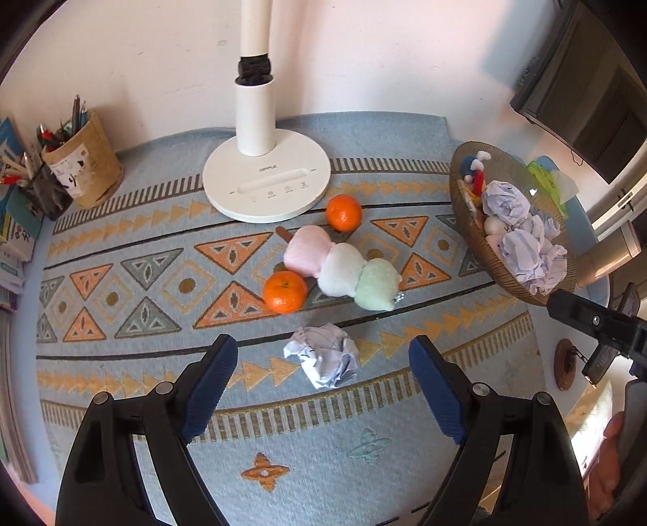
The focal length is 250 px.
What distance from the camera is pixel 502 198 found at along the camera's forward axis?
22.3cm

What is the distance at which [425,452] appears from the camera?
187 millimetres

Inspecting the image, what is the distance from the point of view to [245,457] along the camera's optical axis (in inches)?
6.66

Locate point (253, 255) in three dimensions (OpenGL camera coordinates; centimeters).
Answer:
(-6.9, 1.4, -24.8)

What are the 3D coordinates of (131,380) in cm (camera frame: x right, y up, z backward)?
(-18.9, -11.0, -17.6)

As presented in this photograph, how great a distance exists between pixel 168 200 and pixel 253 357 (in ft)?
0.712

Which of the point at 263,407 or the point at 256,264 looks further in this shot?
the point at 256,264

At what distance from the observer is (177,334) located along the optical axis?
20.5cm

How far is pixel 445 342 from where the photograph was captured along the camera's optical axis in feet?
0.783

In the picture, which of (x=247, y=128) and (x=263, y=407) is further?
(x=247, y=128)

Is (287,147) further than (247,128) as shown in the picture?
Yes

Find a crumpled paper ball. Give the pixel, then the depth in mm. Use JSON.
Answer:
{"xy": [324, 355], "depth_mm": 178}

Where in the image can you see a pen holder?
(82, 168)

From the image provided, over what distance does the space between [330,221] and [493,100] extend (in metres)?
0.427

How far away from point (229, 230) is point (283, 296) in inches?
4.19

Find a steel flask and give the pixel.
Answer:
(610, 252)

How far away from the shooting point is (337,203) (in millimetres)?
249

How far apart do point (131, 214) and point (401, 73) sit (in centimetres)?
42.5

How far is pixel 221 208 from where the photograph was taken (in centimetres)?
24.9

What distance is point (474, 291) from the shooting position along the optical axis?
0.270m
